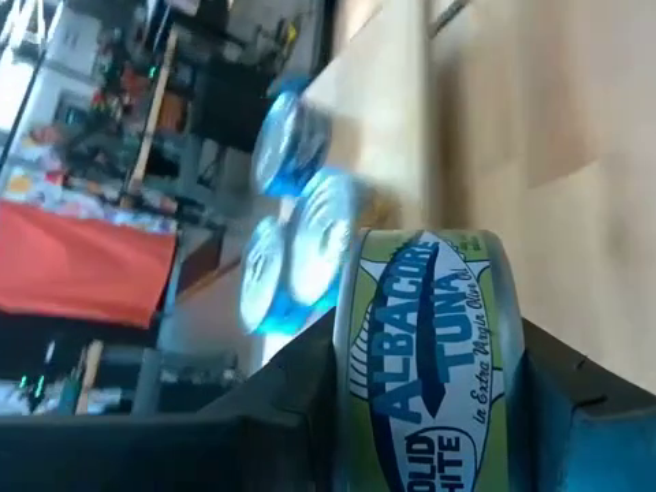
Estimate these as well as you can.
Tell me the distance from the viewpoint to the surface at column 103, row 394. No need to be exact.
2.7 m from the camera.

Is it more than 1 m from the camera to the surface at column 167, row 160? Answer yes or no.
yes

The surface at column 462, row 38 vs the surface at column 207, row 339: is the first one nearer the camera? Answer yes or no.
yes

